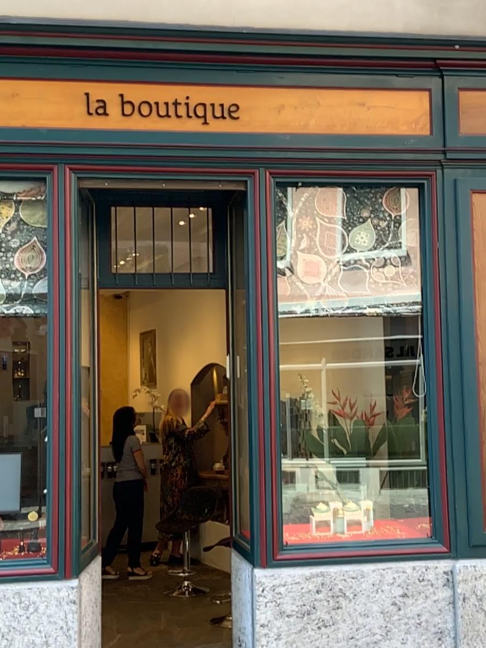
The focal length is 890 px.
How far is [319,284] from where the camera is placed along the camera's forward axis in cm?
491

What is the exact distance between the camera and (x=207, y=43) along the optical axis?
15.4ft

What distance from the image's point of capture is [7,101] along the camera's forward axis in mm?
4635

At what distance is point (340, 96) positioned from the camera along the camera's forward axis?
4817mm

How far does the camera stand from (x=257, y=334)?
4.71 meters

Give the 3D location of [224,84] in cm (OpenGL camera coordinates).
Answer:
(-10, 127, -474)

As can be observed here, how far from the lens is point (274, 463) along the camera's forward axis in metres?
4.69

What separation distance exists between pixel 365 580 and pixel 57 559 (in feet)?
5.15

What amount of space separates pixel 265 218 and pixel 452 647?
2464mm

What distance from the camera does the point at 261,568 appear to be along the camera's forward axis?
15.2ft

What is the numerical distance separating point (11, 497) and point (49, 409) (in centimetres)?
64

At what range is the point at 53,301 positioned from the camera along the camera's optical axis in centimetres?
458

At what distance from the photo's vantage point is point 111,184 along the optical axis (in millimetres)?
4740

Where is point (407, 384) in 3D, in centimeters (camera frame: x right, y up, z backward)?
(92, -34, -495)

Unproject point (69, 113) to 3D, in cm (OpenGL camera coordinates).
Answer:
(-89, 109, -468)
